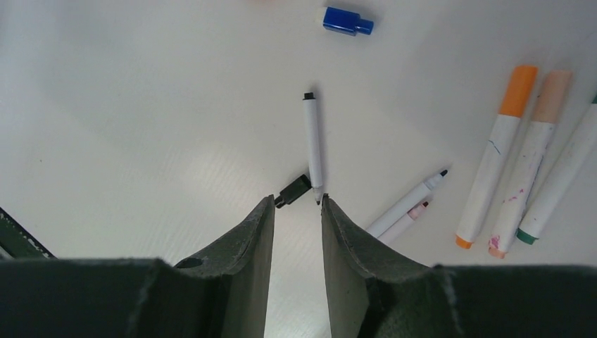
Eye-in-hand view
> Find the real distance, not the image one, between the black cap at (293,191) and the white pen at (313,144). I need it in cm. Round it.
4
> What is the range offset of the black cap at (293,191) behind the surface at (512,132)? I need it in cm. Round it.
5
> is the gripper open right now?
Yes, there's a gap between the two fingers.
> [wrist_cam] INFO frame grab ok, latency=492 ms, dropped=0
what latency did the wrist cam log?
492 ms
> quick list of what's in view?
markers, loose caps, white surface, black gripper fingers
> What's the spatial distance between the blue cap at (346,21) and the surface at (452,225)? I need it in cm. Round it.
16
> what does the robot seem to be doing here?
picking up or capping markers
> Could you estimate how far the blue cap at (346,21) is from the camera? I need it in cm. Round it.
20
